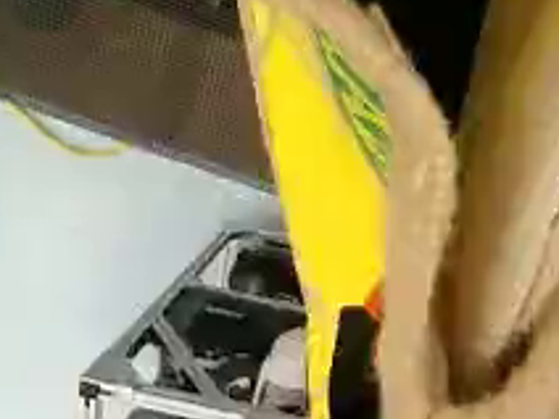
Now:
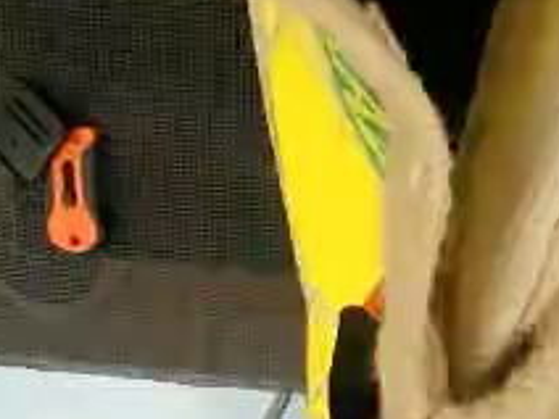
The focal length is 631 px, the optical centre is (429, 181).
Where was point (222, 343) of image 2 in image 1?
[194, 113]
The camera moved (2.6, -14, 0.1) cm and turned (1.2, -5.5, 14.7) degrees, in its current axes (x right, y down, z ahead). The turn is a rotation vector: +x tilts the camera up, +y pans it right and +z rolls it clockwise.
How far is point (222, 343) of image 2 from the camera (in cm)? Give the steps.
Same point in image 1: (194, 113)
Lens distortion: small
Corrected for the turn = (194, 113) rotated by (-1.2, 5.5, -14.7) degrees = (253, 180)
Disparity in y = 180 − 343 = -163 px
Pixels from centre = 180 − 181 = -1 px
Depth = (focal length × move down − pixels from centre × move ahead) / disparity = (631 × (-14) − (-1) × 0.1) / (-163) = (-8834 − (-0.1)) / (-163) = -8833.9 / (-163) = 54.2 cm
